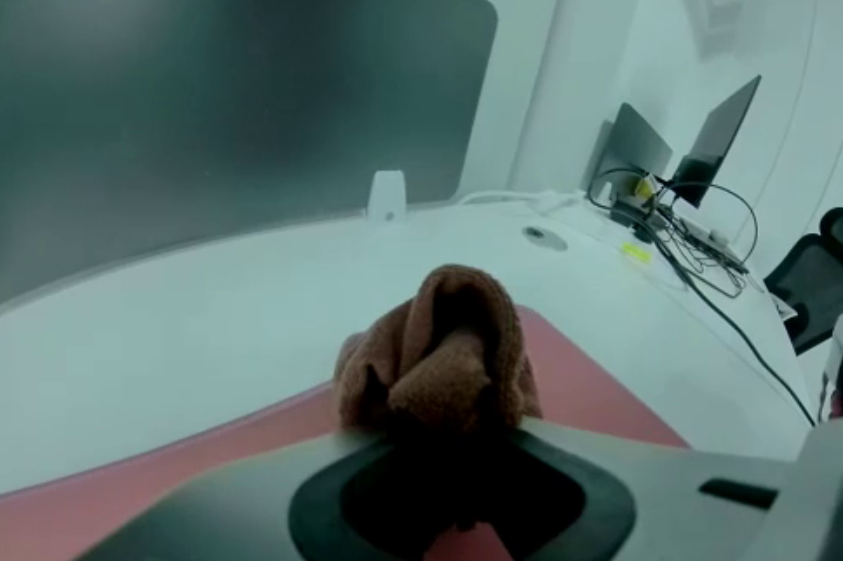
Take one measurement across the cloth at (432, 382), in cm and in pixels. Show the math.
Real size ≈ 5.3 cm
Opposite edges: (416, 294), (443, 436)
Size in the image = √((443 − 416)² + (436 − 294)²) = 145 px
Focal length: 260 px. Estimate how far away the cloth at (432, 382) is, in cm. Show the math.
Distance from the camera = focal length × real size ÷ size in the image = 260 × 5.3 ÷ 145 = 9.5 cm
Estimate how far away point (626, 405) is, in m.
0.153
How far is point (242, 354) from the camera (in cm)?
12.5
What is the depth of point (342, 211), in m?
0.250
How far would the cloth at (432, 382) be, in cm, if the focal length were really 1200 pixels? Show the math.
Distance from the camera = focal length × real size ÷ size in the image = 1200 × 5.3 ÷ 145 = 43.9 cm
